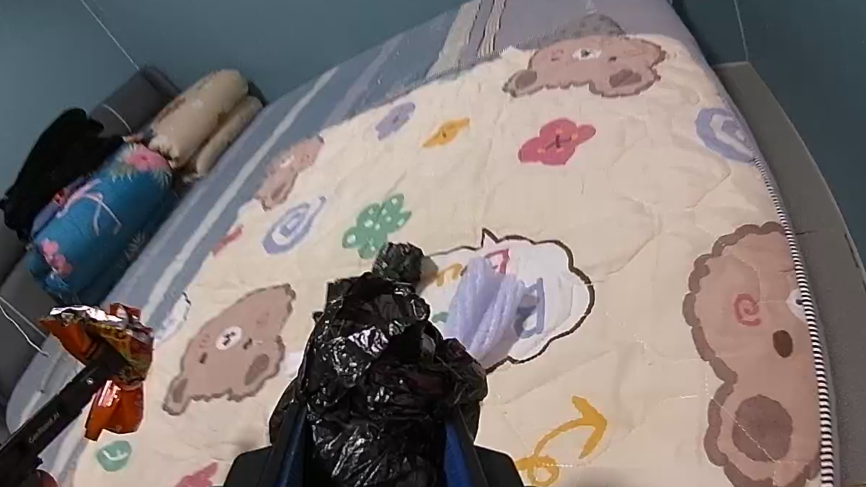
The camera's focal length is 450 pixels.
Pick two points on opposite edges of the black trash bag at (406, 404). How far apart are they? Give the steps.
Physical span ~ 5.2 cm
Opposite edges: (290, 385), (478, 417)
Span in pixels = sqrt((478 - 290)**2 + (417 - 385)**2) = 191 px
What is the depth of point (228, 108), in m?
1.81
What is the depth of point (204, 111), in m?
1.70
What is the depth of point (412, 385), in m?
0.11
